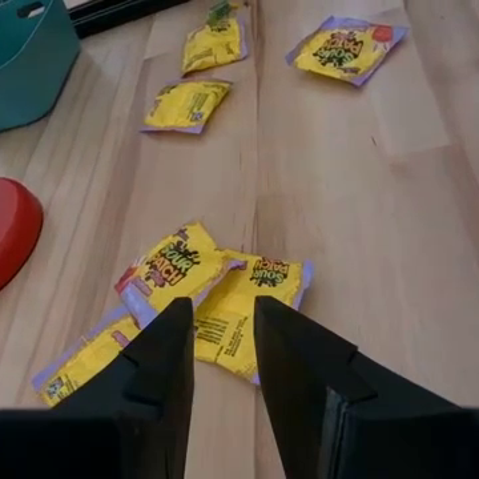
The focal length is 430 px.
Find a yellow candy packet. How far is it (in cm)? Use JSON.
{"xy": [274, 278], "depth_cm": 26.5}
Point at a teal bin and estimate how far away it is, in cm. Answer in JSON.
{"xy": [5, 93], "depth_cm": 49.0}
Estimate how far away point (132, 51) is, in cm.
54.3
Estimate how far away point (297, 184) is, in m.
0.319
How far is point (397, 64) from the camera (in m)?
0.355
